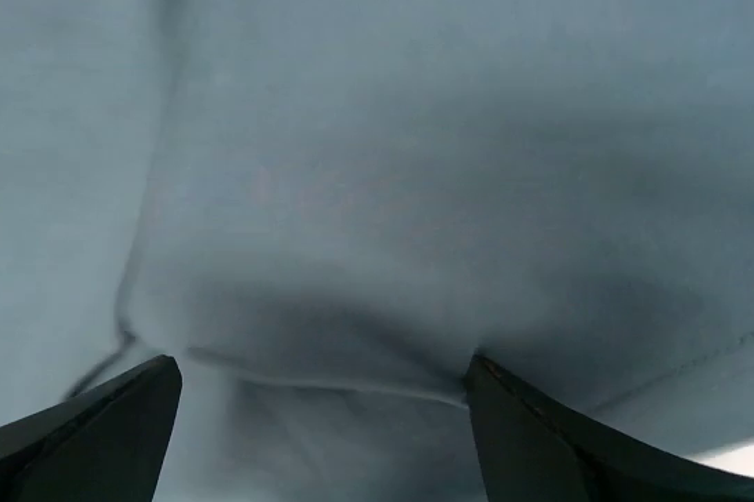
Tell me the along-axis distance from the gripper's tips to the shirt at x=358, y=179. 0.034 m
